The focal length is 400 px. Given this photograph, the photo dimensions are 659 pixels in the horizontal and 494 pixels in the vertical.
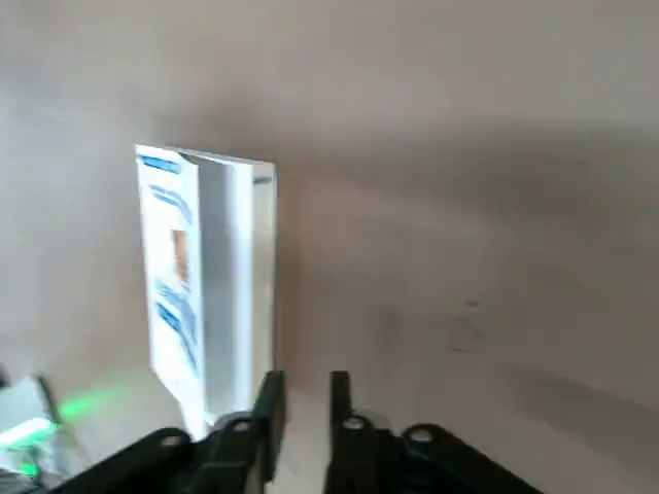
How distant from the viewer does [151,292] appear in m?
0.379

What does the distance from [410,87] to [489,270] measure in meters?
0.101

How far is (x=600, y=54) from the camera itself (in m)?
0.153

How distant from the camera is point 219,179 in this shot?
0.272 m

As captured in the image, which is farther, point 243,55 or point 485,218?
point 243,55

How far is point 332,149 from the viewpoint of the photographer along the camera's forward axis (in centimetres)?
24.4

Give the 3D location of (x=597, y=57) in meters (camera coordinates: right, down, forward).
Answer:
(0.104, -0.074, 0.153)

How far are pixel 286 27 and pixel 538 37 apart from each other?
152 mm

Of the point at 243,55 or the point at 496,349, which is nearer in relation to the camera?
the point at 496,349

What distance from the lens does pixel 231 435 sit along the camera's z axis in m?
0.104

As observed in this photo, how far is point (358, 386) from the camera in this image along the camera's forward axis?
0.870 ft

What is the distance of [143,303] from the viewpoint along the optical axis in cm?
45.3

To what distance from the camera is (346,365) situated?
0.269 metres

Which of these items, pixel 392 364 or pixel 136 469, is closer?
pixel 136 469

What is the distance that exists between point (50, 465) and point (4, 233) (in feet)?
1.700

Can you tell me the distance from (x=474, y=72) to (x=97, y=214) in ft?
1.563

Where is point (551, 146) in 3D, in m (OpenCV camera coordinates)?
(0.094, -0.044, 0.169)

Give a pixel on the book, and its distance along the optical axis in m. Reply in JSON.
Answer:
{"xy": [180, 279], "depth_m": 0.331}
